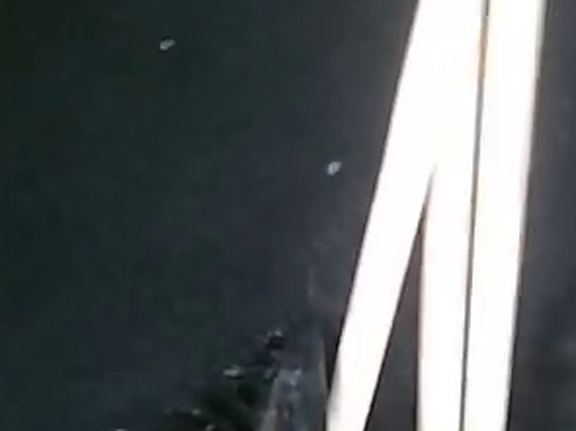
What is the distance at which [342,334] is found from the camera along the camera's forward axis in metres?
0.120

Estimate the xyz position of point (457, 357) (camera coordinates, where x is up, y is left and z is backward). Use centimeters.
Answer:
(-2.0, -2.3, -12.0)

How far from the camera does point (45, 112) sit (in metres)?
0.111

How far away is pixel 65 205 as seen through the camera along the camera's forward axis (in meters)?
0.115

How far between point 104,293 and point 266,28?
41mm

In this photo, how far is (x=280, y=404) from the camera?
11.4 centimetres

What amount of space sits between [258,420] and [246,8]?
0.048 metres

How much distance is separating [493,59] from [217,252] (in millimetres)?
43

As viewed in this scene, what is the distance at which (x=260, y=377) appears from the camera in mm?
114

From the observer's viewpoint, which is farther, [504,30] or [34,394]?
[34,394]

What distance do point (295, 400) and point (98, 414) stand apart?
0.094 ft

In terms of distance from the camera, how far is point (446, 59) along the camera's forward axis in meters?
0.104

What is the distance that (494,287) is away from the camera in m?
0.116

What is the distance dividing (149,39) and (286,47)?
0.016m

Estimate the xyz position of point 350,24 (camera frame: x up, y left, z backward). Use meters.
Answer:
(0.022, -0.007, -0.104)

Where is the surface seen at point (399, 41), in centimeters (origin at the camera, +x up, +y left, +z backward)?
(2.1, -1.3, -10.4)

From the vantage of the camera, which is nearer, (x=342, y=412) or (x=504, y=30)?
(x=504, y=30)

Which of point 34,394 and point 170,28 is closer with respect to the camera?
point 170,28

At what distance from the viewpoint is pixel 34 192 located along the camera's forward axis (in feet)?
0.376

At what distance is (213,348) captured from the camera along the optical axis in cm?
12.2

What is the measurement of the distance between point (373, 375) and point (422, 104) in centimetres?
3.9
